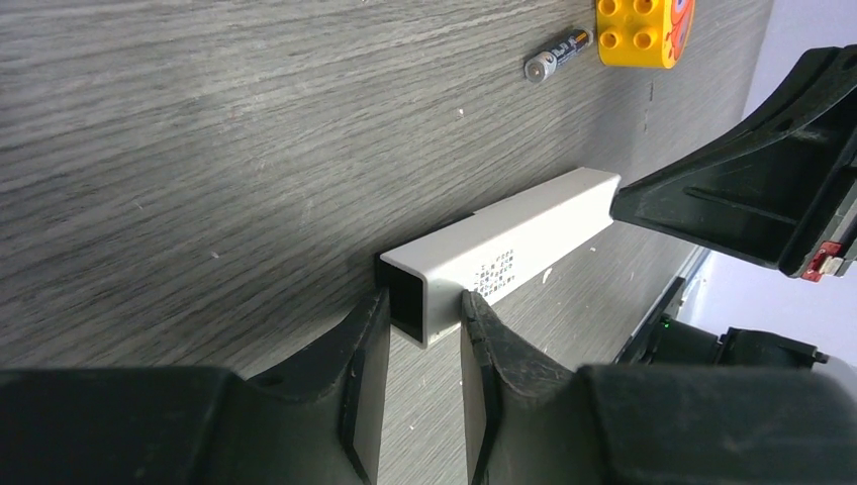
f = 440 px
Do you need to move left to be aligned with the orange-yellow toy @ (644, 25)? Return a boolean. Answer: false
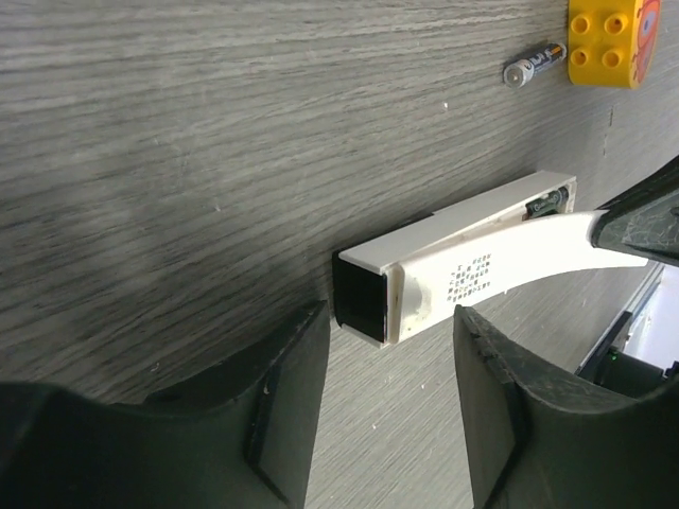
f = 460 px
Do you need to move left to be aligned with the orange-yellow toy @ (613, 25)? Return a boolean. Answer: false
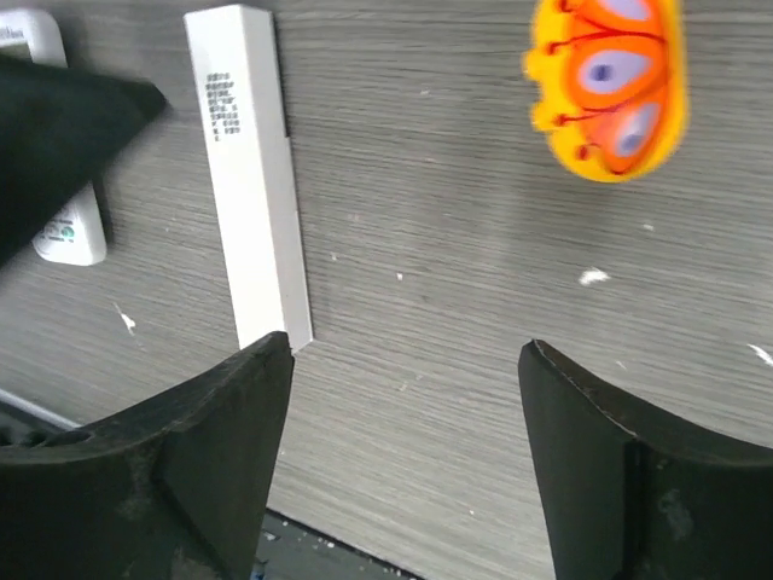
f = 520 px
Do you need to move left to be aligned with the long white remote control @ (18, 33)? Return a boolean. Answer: true
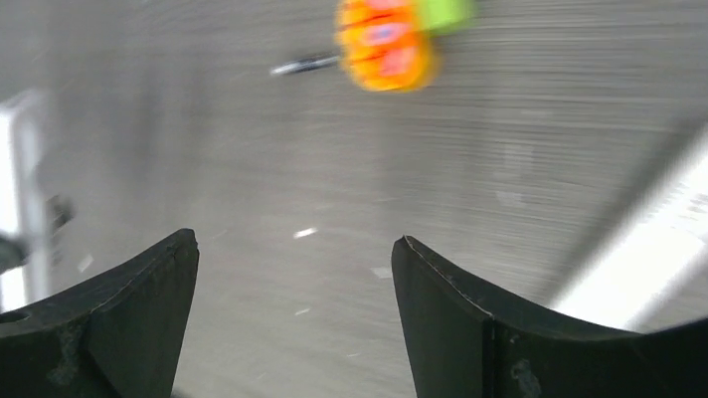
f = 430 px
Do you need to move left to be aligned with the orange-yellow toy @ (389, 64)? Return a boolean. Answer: false
